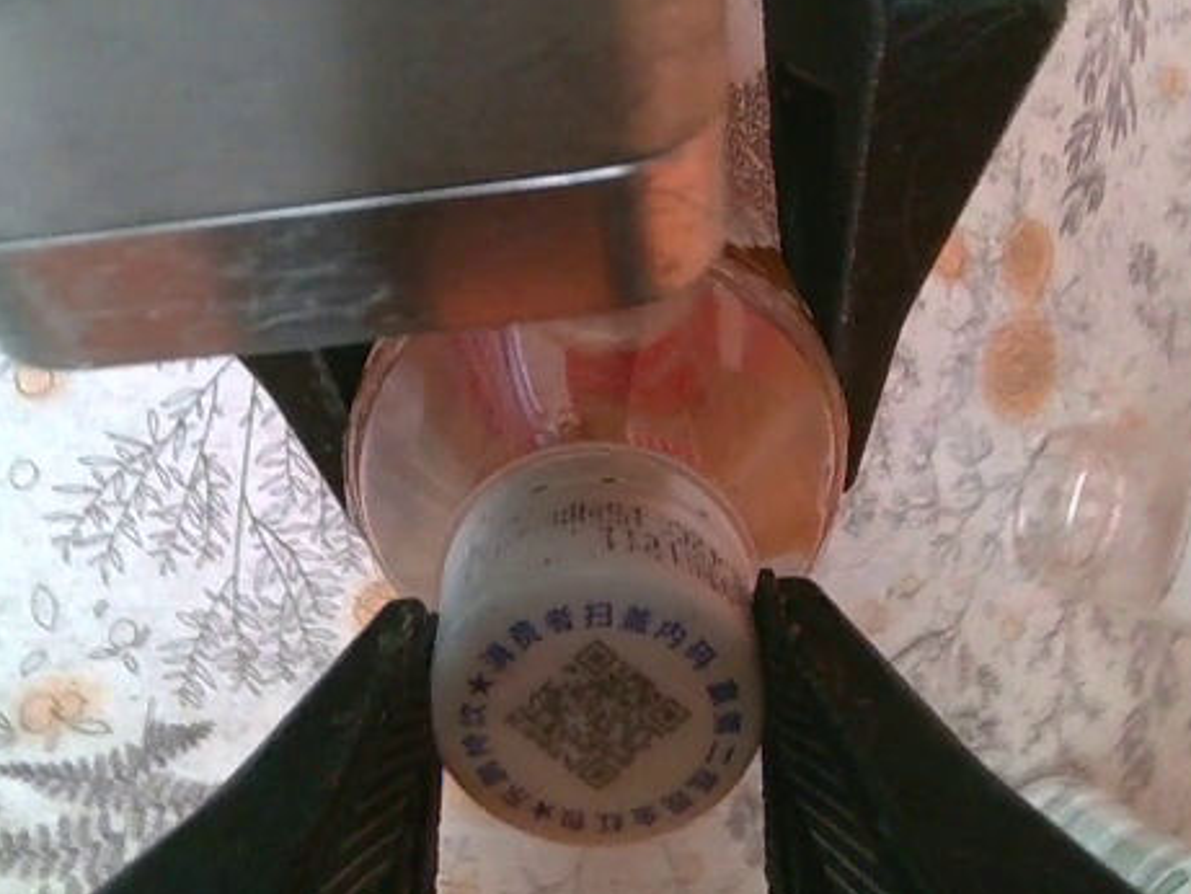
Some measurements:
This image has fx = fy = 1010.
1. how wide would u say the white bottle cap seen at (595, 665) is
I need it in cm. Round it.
The breadth of the white bottle cap seen at (595, 665) is about 3 cm.
